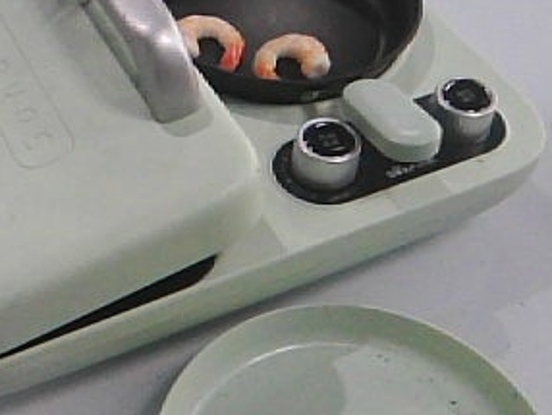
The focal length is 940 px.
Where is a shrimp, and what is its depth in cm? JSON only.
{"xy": [300, 47], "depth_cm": 54.2}
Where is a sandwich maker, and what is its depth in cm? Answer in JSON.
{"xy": [37, 197], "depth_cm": 40.3}
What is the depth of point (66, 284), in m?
0.39
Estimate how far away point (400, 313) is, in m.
0.47
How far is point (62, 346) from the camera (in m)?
0.42
